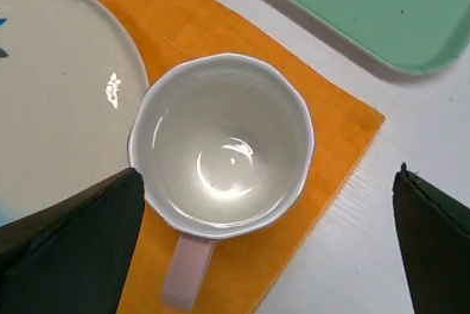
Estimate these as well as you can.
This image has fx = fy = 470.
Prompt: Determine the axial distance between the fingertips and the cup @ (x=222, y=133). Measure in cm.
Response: Still 9.7 cm.

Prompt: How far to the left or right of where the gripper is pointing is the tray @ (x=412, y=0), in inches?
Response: Probably 3.8 in to the right.

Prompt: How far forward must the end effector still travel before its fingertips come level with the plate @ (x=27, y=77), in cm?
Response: Approx. 13.3 cm.

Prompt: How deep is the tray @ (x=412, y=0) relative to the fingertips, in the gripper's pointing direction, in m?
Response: Still 0.211 m.

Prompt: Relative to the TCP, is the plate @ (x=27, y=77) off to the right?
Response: nope

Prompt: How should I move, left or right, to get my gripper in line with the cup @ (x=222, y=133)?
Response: Left, no doubt.

